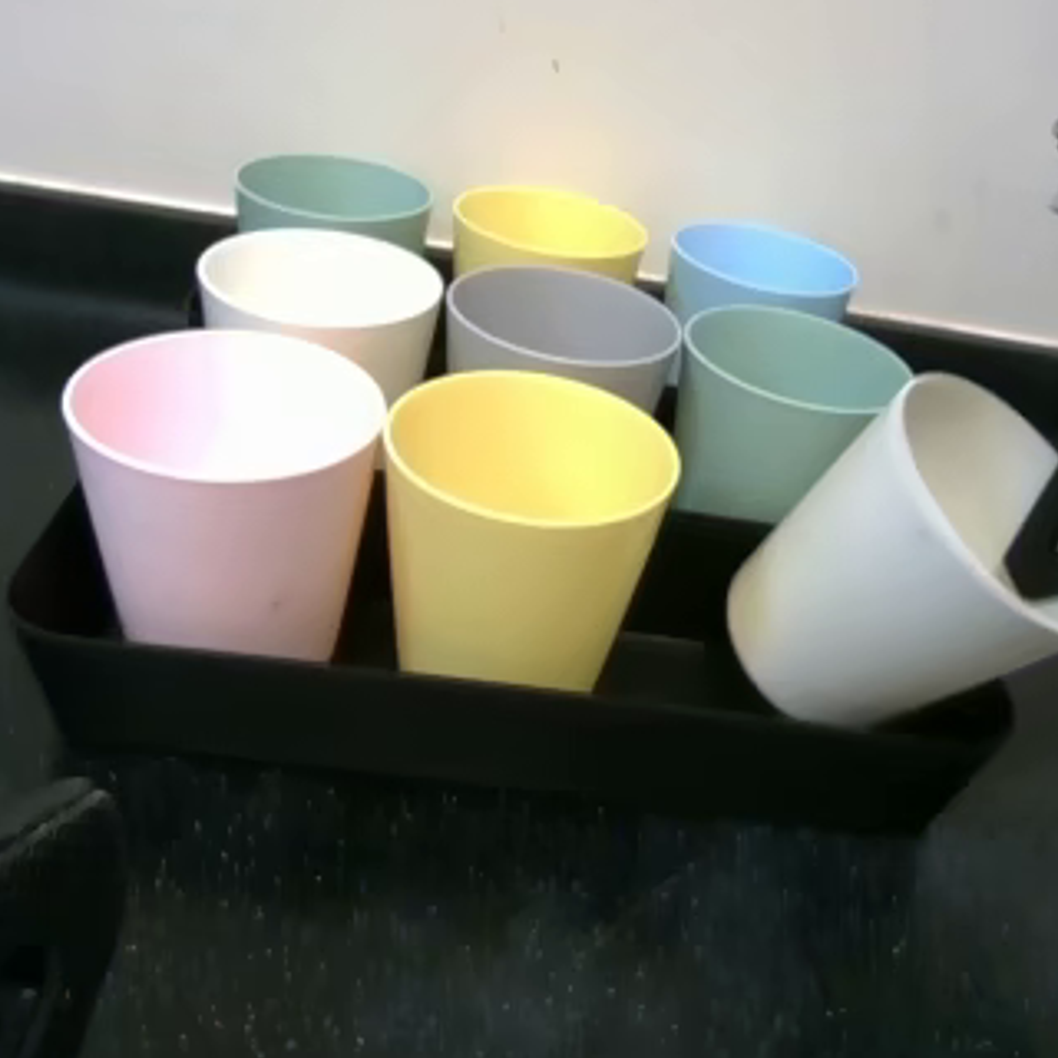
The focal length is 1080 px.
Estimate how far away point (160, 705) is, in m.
0.27
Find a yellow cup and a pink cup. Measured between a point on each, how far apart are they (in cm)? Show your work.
Yellow cup: at (527, 457), depth ≈ 30.3 cm
Pink cup: at (226, 421), depth ≈ 29.2 cm
Offset across the image ≈ 8.2 cm
Depth offset = 30.3 − 29.2 = 1.1 cm
Distance = √(offset across the image² + depth offset²) = √(8.2² + 1.1²) = 8.3 cm
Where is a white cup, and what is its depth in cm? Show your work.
Pixel: (881, 616)
Edge pixels: (847, 453), (963, 690)
Size in the image = √((963 − 847)² + (690 − 453)²) = 264 px
Actual size ≈ 6.6 cm
Distance from the camera = focal length × actual size ÷ size in the image = 1080 × 6.6 ÷ 264 = 27.0 cm
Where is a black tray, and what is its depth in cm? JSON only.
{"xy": [676, 745], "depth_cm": 27.6}
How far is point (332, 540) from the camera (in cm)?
26.3
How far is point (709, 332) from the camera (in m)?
0.36
